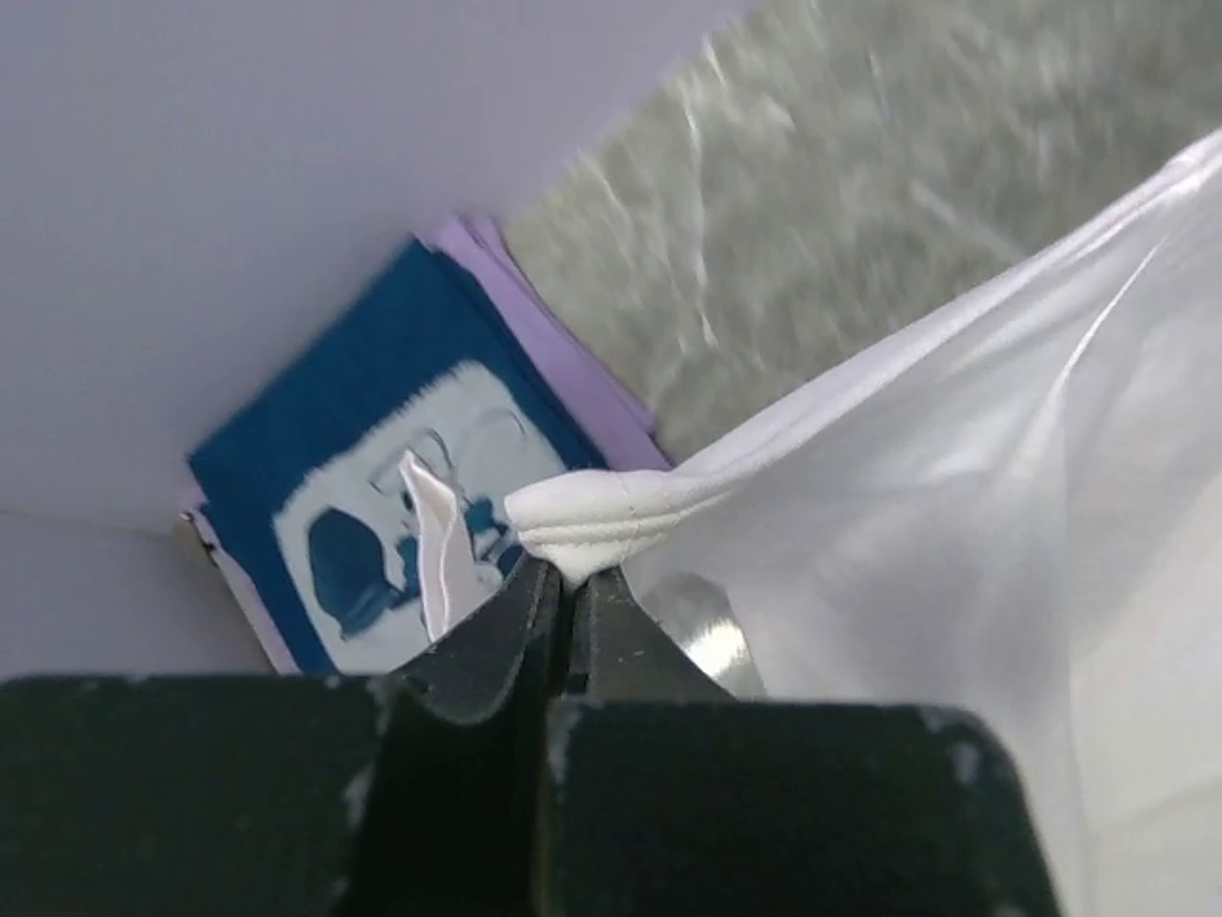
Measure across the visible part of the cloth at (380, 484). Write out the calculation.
Physical size ~ 22.3 cm
Endpoints: (259, 601), (521, 349)
Size in pixels = sqrt((521 - 259)**2 + (601 - 349)**2) = 364 px
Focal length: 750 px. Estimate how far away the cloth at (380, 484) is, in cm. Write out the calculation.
Distance from the camera = focal length * physical size / size in pixels = 750 * 22.3 / 364 = 45.9 cm
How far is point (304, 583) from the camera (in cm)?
44.2
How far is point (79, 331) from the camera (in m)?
0.373
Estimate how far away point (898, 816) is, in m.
0.030
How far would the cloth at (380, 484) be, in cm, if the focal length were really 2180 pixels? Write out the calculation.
Distance from the camera = focal length * physical size / size in pixels = 2180 * 22.3 / 364 = 133.6 cm
